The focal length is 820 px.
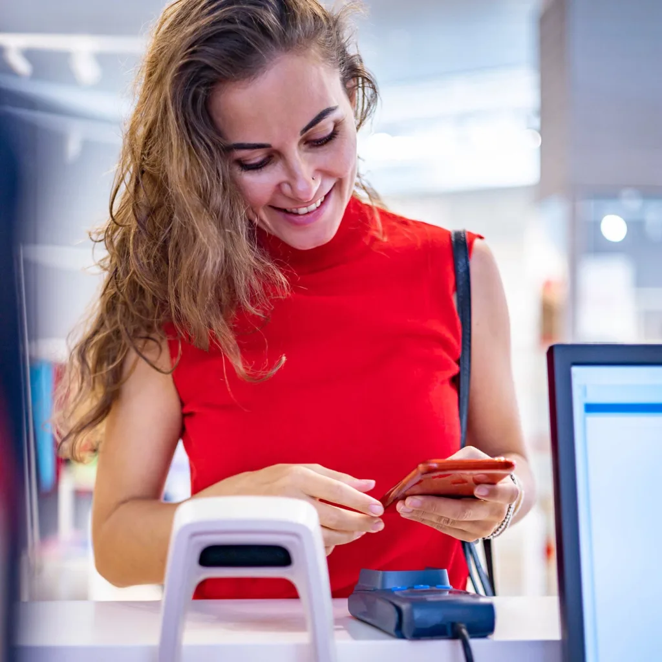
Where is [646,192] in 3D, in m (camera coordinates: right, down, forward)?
(1.35, -0.59, 3.50)

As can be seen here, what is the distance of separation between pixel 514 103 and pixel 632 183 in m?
1.47

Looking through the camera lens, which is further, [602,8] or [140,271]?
[602,8]

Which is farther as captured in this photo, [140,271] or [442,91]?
[442,91]

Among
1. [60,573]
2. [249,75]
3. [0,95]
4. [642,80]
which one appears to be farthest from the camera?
[642,80]

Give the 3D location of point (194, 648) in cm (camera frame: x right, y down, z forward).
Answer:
(-11, 25, 66)

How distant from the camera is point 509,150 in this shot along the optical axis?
4.98m

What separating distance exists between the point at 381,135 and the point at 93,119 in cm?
260

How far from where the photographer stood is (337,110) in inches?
41.9

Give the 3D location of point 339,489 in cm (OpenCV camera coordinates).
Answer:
(1, 16, 82)

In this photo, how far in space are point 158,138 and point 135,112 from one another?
0.09 meters

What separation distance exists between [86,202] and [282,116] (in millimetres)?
2107

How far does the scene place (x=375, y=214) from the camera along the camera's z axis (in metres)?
1.29

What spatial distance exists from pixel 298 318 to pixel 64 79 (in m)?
3.37

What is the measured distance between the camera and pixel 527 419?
4836mm

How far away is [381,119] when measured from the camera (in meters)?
4.91

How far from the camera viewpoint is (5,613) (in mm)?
311

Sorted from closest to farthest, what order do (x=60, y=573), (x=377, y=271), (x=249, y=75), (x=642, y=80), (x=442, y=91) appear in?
1. (x=249, y=75)
2. (x=377, y=271)
3. (x=60, y=573)
4. (x=642, y=80)
5. (x=442, y=91)

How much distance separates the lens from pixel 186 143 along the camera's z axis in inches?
42.4

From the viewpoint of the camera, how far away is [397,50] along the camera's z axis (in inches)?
167

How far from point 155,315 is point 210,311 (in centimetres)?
10

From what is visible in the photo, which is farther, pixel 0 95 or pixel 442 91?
pixel 442 91

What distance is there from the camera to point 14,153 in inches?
12.2
